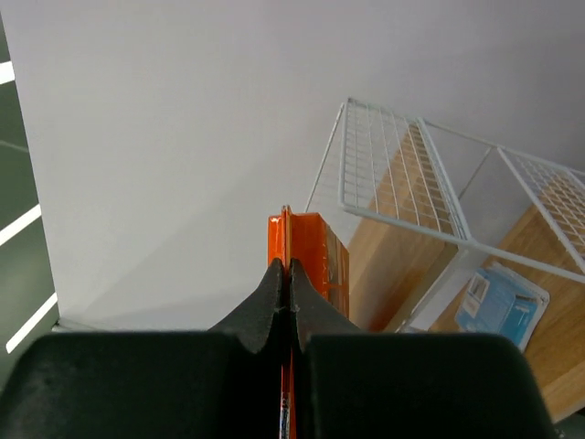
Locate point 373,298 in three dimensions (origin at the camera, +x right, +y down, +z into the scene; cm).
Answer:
(7.0, 6.6, 30.2)

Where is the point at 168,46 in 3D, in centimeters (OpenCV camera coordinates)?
(-15.8, -22.5, 45.7)

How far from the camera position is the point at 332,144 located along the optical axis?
50.0 centimetres

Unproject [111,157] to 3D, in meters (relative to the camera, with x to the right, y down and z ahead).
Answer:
(-0.287, -0.100, 0.568)

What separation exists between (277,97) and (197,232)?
0.935 ft

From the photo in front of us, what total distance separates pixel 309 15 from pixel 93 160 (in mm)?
406

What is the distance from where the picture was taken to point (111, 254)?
70.0 cm

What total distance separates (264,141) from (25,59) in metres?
0.353

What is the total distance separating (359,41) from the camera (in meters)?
0.423

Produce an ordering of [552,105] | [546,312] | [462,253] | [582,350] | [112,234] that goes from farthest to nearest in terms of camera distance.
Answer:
1. [112,234]
2. [552,105]
3. [546,312]
4. [582,350]
5. [462,253]

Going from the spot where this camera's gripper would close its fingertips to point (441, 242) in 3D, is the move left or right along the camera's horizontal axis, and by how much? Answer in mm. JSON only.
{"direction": "right", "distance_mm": 92}

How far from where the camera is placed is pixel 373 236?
36.0 cm

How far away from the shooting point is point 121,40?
0.461 meters

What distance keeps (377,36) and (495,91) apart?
16.1 cm

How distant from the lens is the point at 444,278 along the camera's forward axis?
219 millimetres

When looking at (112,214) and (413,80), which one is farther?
(112,214)

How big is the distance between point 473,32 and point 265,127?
0.906 feet

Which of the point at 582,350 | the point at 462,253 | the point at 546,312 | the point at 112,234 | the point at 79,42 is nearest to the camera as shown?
the point at 462,253

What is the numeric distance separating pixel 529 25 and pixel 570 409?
38.0 cm

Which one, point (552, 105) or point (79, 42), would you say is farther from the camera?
point (79, 42)

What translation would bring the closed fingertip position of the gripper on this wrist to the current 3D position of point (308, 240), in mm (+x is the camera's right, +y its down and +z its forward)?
(10, -12, 5)

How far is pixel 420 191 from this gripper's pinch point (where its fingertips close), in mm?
159

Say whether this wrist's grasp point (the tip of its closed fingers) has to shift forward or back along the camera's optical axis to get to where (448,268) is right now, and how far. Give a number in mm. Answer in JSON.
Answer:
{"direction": "forward", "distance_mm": 65}

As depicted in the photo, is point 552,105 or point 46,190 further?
point 46,190

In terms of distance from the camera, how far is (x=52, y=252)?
0.726m

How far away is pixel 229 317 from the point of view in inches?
3.50

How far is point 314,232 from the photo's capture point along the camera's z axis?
156 millimetres
